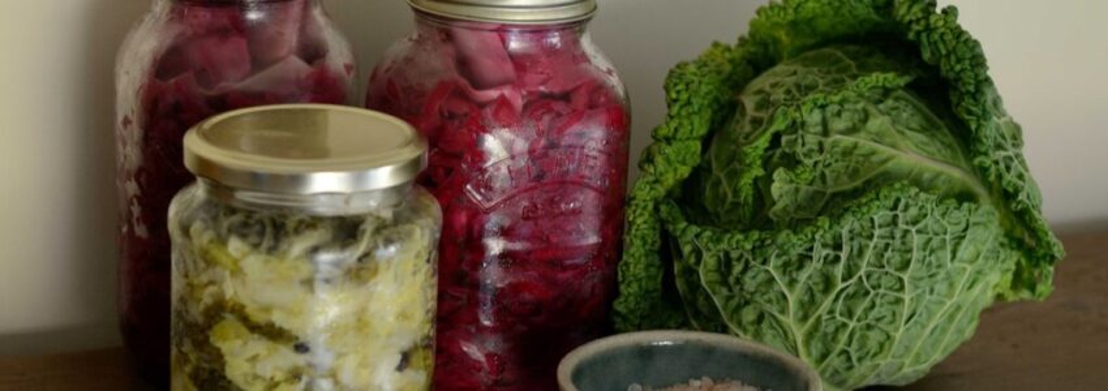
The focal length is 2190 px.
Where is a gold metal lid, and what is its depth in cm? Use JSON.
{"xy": [305, 149], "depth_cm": 76.0}
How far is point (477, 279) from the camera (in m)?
0.860
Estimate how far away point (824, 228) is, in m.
0.845
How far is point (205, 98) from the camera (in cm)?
83.8
